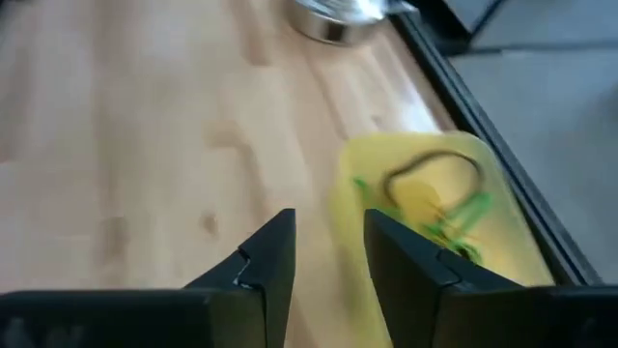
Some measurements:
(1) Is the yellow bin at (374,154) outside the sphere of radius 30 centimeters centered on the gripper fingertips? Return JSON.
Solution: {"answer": false}
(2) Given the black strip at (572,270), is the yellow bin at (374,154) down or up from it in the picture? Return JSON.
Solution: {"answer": "up"}
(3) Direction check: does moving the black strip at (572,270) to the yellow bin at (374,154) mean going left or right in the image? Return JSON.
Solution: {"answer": "left"}
